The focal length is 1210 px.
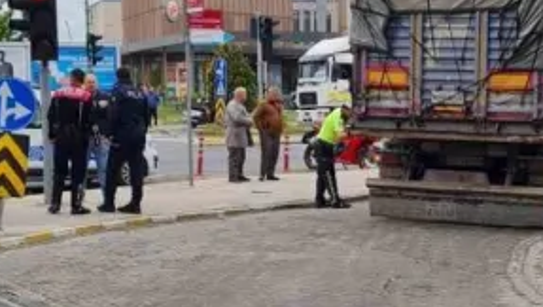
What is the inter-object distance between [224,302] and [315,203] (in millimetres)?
8932

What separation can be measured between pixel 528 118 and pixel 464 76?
102 cm

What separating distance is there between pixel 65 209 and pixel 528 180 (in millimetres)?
6762

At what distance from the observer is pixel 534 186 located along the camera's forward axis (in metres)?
15.6

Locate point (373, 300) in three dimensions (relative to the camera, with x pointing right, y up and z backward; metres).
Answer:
(0.91, -1.31, -10.72)

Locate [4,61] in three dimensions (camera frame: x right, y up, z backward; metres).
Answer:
(-5.32, 1.82, -24.96)

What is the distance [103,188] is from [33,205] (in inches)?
53.1

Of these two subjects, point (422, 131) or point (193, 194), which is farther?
point (193, 194)

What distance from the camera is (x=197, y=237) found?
15.2m

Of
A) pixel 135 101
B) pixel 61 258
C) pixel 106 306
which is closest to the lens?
pixel 106 306

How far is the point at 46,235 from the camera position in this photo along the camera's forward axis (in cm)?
1491

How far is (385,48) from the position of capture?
52.5ft

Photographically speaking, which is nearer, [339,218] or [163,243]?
[163,243]

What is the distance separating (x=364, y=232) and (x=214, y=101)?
4014cm

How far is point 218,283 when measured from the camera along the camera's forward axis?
11.7 metres

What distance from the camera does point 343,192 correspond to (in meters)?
21.7

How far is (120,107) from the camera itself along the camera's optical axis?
54.7 ft

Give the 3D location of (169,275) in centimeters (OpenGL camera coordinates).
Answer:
(-102, -122, -1218)

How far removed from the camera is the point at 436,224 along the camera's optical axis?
16149 mm

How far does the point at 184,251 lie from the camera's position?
13983 mm

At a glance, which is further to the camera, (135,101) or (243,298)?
(135,101)

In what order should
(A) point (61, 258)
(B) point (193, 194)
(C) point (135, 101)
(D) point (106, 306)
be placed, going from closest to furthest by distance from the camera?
(D) point (106, 306) < (A) point (61, 258) < (C) point (135, 101) < (B) point (193, 194)

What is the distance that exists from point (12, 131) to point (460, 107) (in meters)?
5.59
